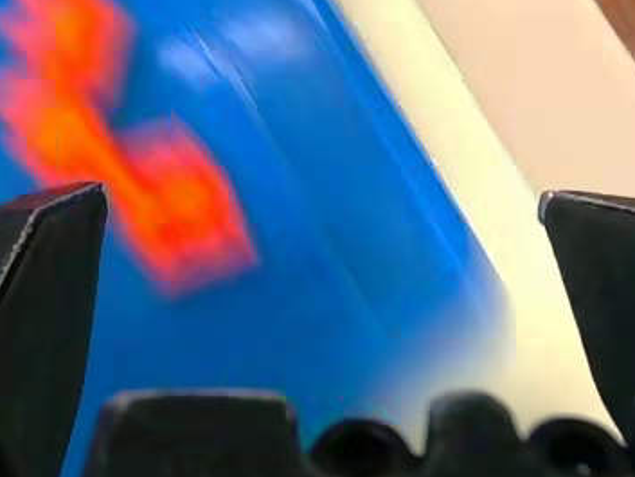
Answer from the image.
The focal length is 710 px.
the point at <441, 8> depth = 25.3 centimetres.
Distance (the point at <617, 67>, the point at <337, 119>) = 12.7 centimetres.
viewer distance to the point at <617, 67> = 27.8 centimetres.
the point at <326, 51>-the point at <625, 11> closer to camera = The point at <326, 51>.
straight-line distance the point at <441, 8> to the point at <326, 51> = 5.3 centimetres.
